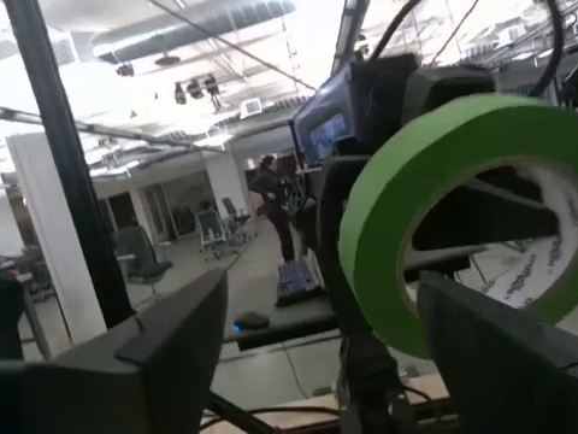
Of the two, pixel (81,91) and pixel (467,163), the farther is pixel (81,91).
Along the camera's viewing axis, pixel (222,200) is seventeen feet out.
Depth-wise, pixel (193,87) exceeds pixel (71,24) by five feet.
